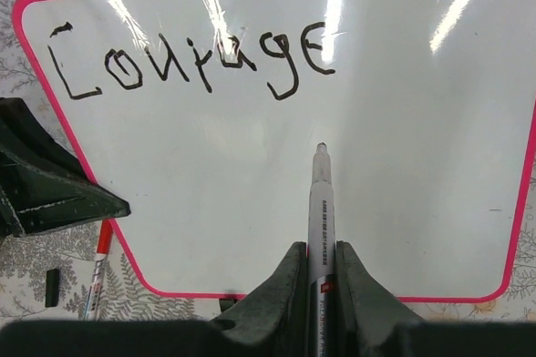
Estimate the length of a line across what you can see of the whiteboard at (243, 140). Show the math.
Real size: about 34.9 cm
Edge pixels: (71, 140), (535, 140)
Apparent size = 535 - 71 = 464 px
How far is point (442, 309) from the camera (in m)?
0.38
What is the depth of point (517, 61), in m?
0.24
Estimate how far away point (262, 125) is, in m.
0.28
